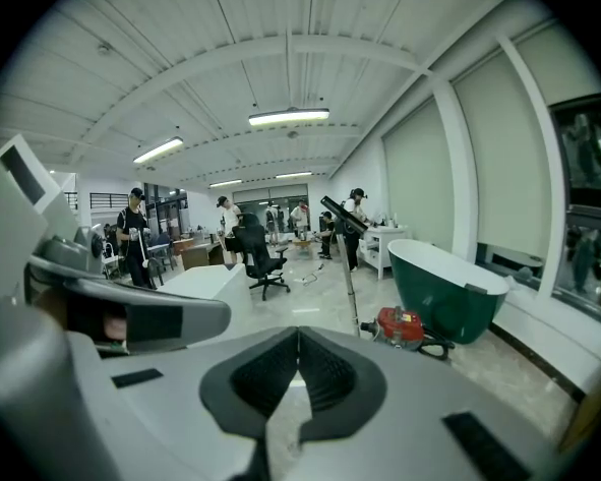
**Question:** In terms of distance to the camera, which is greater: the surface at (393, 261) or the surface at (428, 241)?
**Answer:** the surface at (428, 241)

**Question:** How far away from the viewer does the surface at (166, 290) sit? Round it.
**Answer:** approx. 1.1 metres

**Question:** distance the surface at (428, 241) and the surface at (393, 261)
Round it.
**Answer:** approx. 1.0 metres

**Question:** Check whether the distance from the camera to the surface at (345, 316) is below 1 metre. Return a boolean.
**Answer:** false

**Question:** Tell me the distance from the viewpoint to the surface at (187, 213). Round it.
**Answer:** approx. 4.6 metres

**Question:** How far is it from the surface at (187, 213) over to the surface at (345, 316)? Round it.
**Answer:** approx. 5.7 metres

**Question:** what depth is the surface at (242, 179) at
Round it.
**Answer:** approx. 4.7 metres

